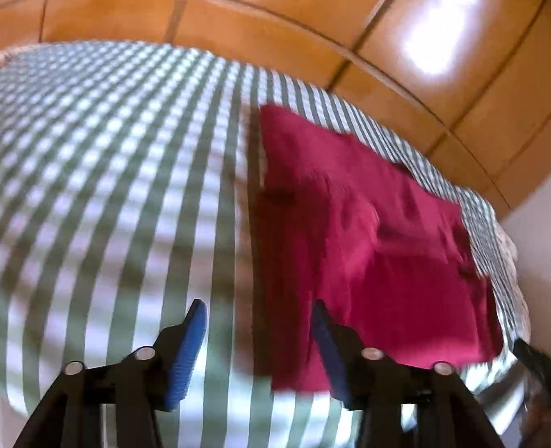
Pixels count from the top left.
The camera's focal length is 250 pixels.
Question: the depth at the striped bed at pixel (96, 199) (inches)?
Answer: Its depth is about 6.1in.

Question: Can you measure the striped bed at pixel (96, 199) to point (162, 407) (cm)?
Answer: Around 16.1cm, point to point.

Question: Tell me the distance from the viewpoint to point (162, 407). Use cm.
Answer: The camera is 5.5cm from point (162, 407).

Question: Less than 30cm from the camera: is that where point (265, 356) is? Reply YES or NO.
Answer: YES

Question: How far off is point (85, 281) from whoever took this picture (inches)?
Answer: Close to 4.6in.

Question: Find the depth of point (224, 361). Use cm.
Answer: It's about 12.9cm away.

